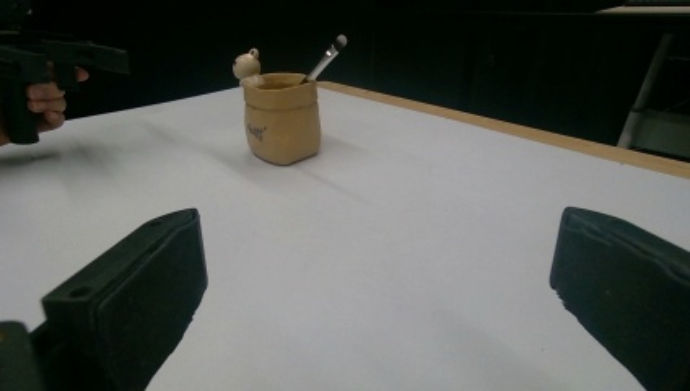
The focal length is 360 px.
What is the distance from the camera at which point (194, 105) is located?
56.6 cm

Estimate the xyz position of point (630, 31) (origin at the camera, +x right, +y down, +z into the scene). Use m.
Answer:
(0.763, -0.436, 0.937)

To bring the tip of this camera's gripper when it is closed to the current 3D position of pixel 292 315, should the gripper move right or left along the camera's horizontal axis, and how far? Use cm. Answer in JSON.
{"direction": "left", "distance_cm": 3.8}

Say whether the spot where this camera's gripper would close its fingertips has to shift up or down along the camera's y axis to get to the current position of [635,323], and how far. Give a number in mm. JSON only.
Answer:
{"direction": "down", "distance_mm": 17}

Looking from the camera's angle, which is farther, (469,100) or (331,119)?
(469,100)

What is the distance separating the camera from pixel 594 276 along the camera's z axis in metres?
0.073

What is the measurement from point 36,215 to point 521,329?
370mm

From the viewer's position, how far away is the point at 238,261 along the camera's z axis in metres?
0.237

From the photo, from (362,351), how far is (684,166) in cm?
42.0

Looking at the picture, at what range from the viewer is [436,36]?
1469 mm

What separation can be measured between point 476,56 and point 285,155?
1.387 metres

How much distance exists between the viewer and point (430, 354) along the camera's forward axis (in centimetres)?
17.3

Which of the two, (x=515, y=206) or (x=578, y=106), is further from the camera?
(x=578, y=106)

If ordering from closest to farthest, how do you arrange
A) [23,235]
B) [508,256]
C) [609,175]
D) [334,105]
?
[508,256], [23,235], [609,175], [334,105]

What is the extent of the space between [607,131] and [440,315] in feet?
6.590

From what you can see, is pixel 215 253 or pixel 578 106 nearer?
pixel 215 253

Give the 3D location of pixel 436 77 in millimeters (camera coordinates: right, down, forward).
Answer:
(406, -517, 1550)

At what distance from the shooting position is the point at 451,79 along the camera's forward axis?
5.061 feet

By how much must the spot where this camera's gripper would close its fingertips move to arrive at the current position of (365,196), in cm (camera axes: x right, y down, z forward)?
(0.9, -0.6, 19.6)

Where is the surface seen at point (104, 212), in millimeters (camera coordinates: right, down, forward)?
(-200, 15, 294)

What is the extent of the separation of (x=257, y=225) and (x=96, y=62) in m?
0.280

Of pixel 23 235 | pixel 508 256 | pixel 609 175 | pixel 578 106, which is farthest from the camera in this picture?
pixel 578 106

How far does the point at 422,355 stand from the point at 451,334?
0.021 m

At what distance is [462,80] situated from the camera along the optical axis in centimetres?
153.3

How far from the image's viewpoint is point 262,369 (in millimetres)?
169

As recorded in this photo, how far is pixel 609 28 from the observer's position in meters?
0.967

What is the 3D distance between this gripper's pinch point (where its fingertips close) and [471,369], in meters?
0.105
